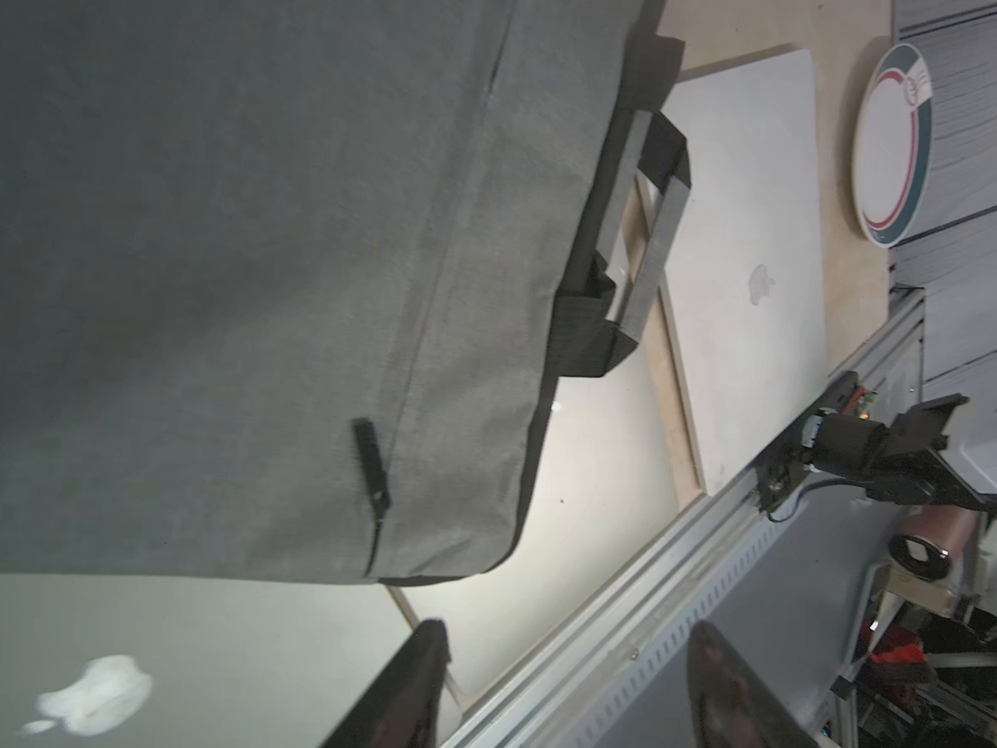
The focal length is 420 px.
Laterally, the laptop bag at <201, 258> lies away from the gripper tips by 11.2 centimeters to the left.
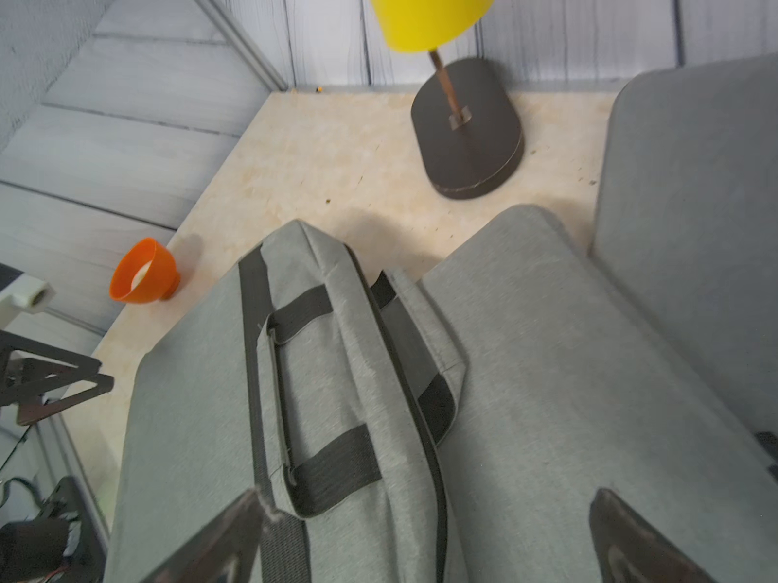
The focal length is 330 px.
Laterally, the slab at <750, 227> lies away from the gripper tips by 21.1 centimeters to the right.
